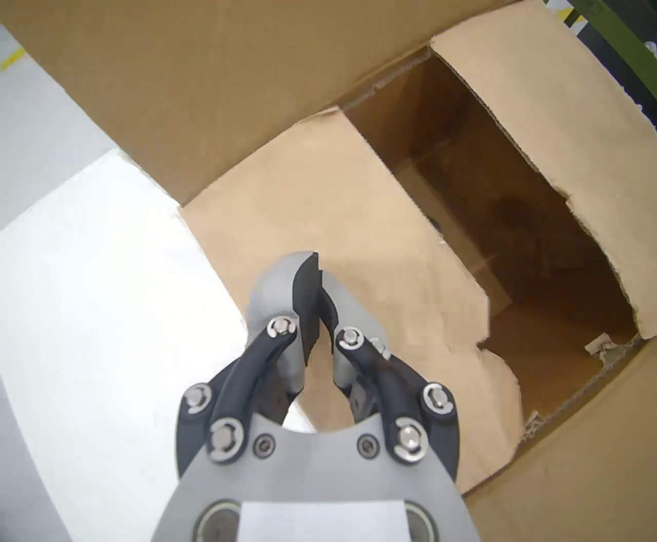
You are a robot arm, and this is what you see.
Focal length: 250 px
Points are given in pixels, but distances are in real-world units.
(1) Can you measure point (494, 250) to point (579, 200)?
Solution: around 16.6cm
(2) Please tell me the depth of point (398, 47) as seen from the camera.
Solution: around 14.9cm
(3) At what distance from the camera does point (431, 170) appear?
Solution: around 30.4cm
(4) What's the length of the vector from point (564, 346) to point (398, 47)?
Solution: around 23.9cm
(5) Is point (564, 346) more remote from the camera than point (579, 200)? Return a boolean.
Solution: true
